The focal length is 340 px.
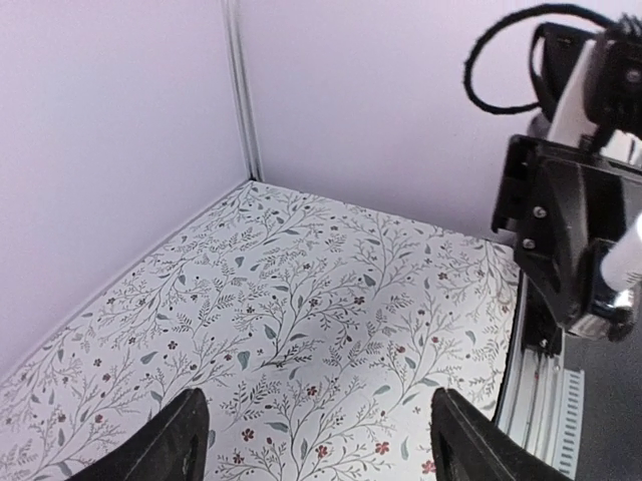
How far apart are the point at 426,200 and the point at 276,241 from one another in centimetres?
34.7

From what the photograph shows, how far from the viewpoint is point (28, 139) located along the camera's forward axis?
41.3 centimetres

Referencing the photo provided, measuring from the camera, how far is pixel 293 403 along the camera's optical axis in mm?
414

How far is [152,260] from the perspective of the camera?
0.666 metres

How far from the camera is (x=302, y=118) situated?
2.606 ft

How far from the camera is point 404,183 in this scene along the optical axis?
753mm

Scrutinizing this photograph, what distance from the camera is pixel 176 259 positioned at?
668 millimetres

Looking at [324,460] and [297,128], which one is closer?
[324,460]

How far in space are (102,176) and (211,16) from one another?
44.8cm

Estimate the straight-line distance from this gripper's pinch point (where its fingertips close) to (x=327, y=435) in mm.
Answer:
344

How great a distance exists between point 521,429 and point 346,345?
280mm

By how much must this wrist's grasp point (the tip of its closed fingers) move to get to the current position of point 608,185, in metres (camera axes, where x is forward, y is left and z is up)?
(0.038, -0.149, 0.078)

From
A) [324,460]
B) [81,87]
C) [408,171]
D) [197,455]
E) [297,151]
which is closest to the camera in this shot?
[197,455]

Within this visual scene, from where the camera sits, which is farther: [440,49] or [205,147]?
[205,147]

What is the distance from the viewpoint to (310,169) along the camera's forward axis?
87.0cm

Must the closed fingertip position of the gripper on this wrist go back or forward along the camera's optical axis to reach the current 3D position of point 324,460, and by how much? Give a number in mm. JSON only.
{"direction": "forward", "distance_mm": 255}

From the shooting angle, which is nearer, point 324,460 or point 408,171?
point 324,460

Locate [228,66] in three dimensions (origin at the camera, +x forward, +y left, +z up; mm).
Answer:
(770, 226, 426)

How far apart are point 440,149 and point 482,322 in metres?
0.358

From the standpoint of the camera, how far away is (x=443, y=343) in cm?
47.3

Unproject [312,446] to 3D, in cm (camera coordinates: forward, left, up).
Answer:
(36.5, 0.7, -25.8)

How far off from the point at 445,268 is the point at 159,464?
603mm

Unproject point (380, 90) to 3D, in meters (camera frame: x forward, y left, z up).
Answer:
(0.657, -0.130, 0.301)

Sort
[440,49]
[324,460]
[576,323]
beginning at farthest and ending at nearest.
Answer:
[440,49] → [324,460] → [576,323]

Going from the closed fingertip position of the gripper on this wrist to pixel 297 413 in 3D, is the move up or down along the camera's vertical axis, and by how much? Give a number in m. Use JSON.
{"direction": "down", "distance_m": 0.178}

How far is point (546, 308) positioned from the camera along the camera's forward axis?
461mm

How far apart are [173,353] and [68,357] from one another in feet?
0.700
